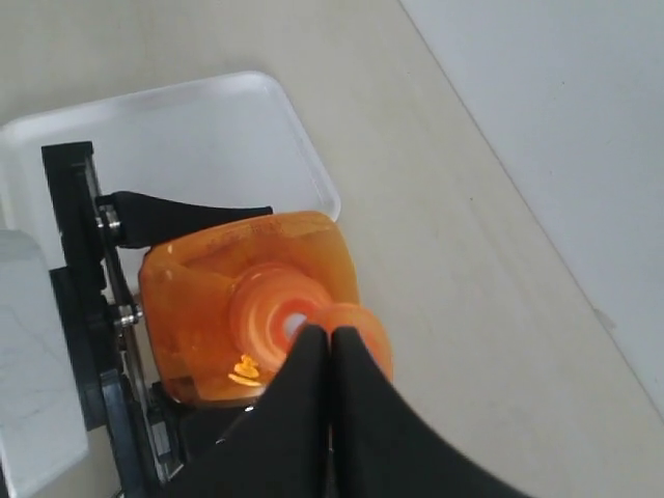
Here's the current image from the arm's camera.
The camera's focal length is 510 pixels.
### How far does point (637, 309) lie from the point of view of this shot?
(a) 24 cm
(b) 43 cm
b

### Range to point (402, 137)?
(a) 51 cm
(b) 94 cm
(c) 27 cm
a

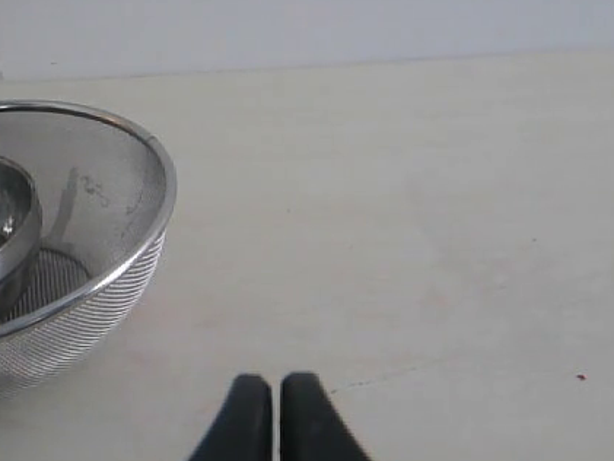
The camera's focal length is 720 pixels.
### How far does point (401, 385) lie from the point of view of this shot?
(a) 35 cm
(b) 112 cm
(c) 63 cm
(d) 20 cm
a

### Range to point (188, 394)?
(a) 124 cm
(b) 235 cm
(c) 35 cm
(d) 66 cm
c

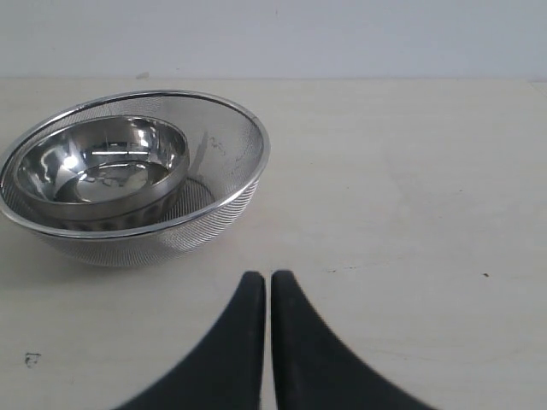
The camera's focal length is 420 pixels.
### How far does point (405, 44) lie from the point of view of this shot?
(a) 63 cm
(b) 135 cm
a

### Range to point (195, 272)?
(a) 34 cm
(b) 105 cm
(c) 60 cm
(d) 184 cm
a

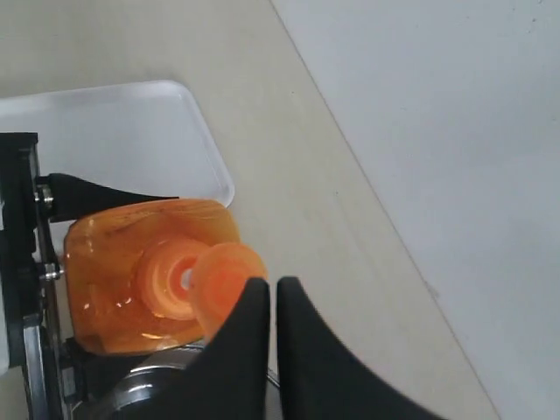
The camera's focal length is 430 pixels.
### How far does point (171, 253) lie from the point of view of this shot?
(a) 9 cm
(b) 37 cm
(c) 74 cm
(d) 19 cm
d

### Range to point (259, 108)?
(a) 218 cm
(b) 91 cm
(c) 141 cm
(d) 59 cm
d

